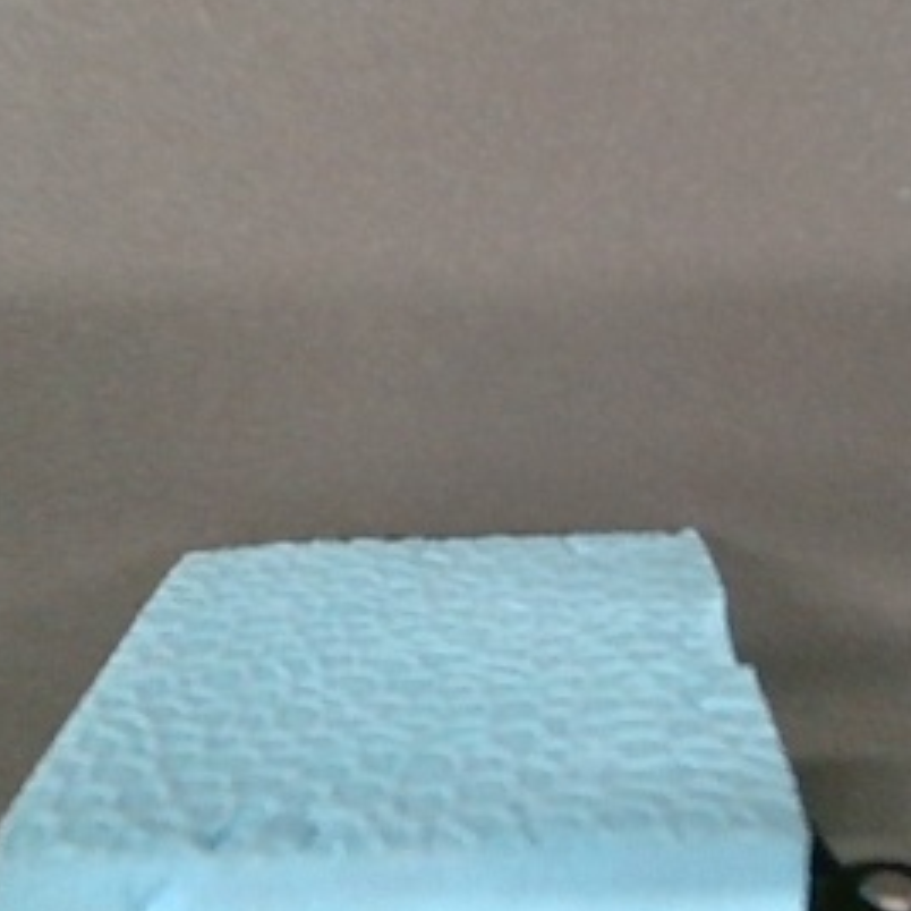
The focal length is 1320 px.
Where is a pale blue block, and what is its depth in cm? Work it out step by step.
Position in the image: (409, 790)
Opposite edges: (13, 805), (794, 784)
Size in pixels = √((794 − 13)² + (805 − 784)²) = 781 px
Physical size ≈ 6.0 cm
Distance = focal length × physical size ÷ size in pixels = 1320 × 6.0 ÷ 781 = 10.1 cm
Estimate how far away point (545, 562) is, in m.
0.141
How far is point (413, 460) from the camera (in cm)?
14.5
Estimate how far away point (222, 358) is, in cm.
14.4
